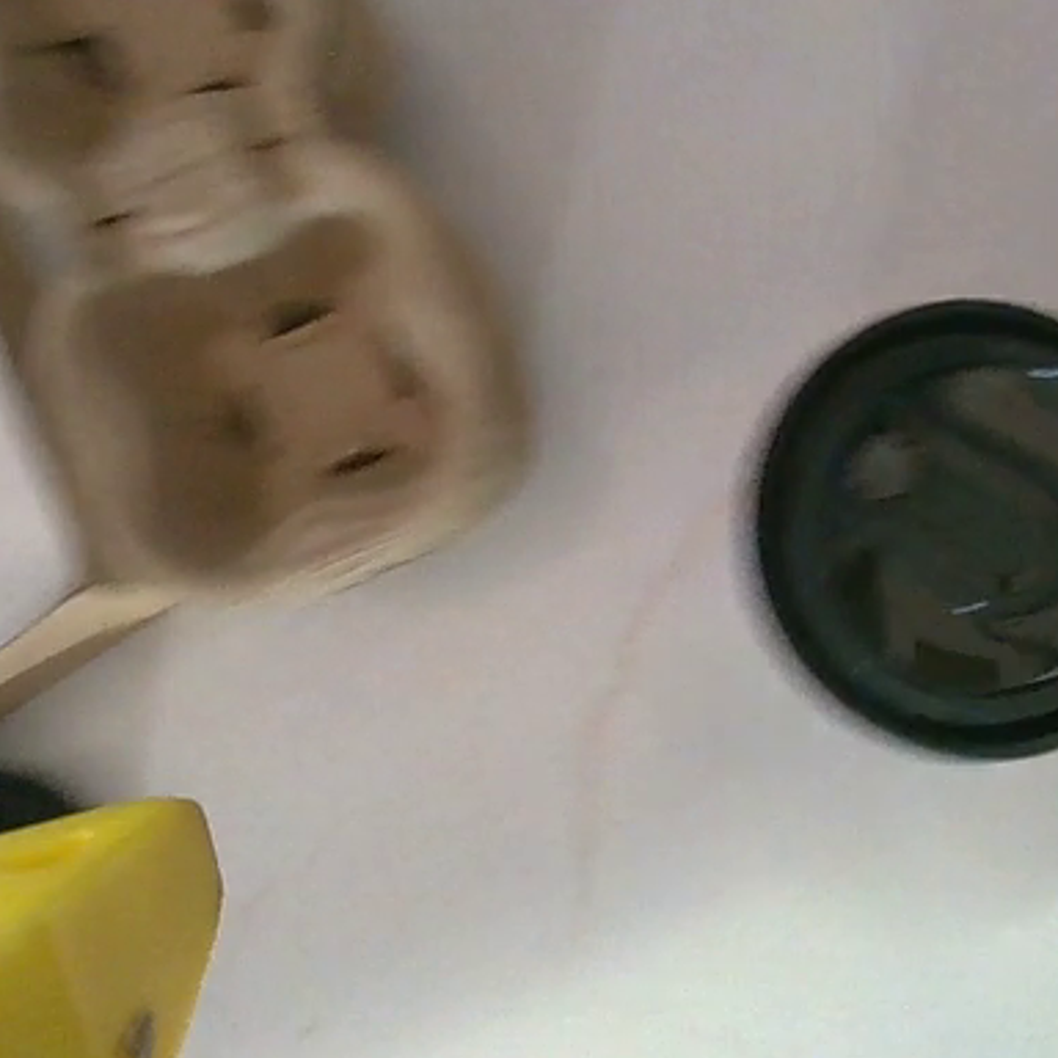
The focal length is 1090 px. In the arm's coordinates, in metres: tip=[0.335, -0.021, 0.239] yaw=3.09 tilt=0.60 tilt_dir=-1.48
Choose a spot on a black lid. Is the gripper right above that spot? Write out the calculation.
Black lid: at (976, 527)
Where the gripper would land: (758, 686)
Gap right in the picture ≈ 0.043 m
Gap up in the picture ≈ 0.037 m
Picture right, in the arm's axes = (cos(yaw), sin(yaw)) = (cos(3.09), sin(3.09)) = (-0.999, 0.052)
Picture up, in the arm's axes = (-sin(yaw), cos(yaw)) = (-0.052, -0.999)
Move = gap right × picture right + gap up × picture up = 0.043 × (-0.999, 0.052) + 0.037 × (-0.052, -0.999) = (-0.045, -0.035) m
Target = tip + move = (0.335, -0.021) + (-0.045, -0.035) = (0.290, -0.056) m
Distance to move = √((-0.045)² + (-0.035)²) = 0.057 m
Lined up (within 0.02 m)? 0.057 ≥ 0.02, so no
